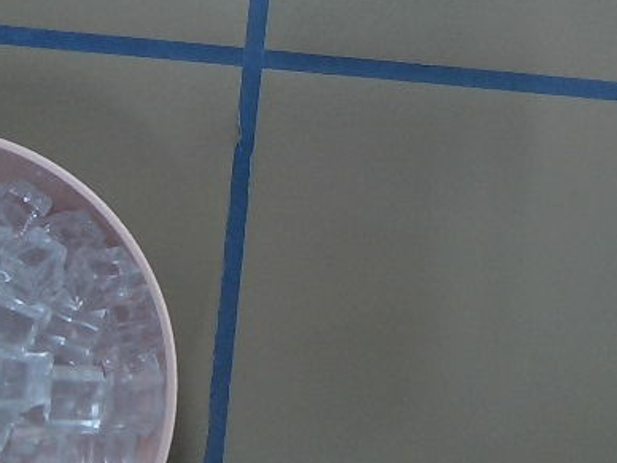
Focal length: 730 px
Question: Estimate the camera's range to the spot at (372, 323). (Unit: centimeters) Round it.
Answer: 38

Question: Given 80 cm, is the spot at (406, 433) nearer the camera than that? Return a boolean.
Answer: true

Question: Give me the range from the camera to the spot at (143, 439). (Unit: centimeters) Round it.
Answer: 32

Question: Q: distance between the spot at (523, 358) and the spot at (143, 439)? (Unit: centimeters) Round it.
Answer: 19

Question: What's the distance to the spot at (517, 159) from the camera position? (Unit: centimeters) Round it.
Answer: 39

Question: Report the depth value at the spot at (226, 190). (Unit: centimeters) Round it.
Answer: 38

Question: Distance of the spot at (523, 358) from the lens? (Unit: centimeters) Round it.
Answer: 38

